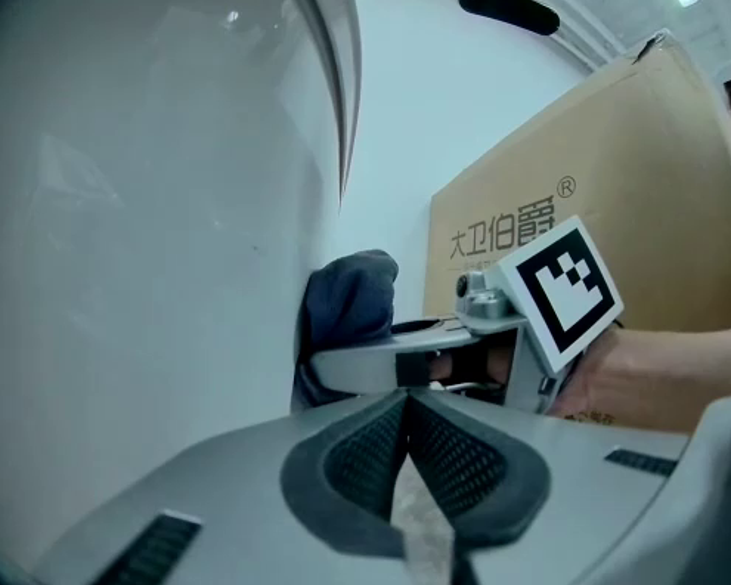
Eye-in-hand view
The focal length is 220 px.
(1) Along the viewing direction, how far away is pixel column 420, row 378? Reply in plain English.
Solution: Relative to the camera, pixel column 420, row 378 sits at a depth of 11.5 cm.
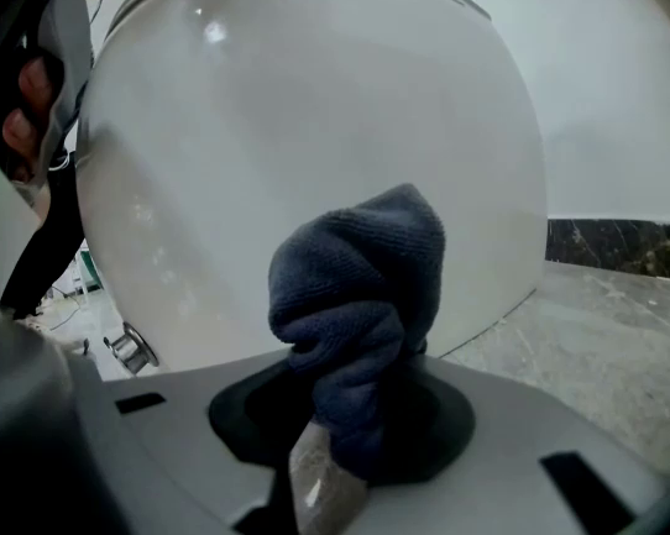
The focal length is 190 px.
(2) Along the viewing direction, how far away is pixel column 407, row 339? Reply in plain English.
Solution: Relative to the camera, pixel column 407, row 339 sits at a depth of 9.3 cm.
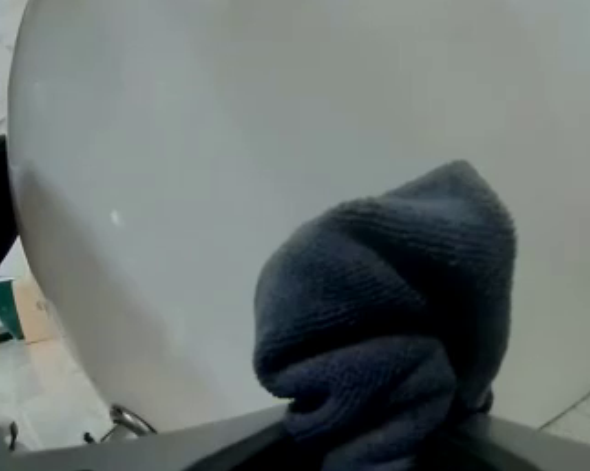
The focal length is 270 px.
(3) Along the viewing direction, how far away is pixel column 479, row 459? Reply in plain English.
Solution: Relative to the camera, pixel column 479, row 459 sits at a depth of 4.6 cm.
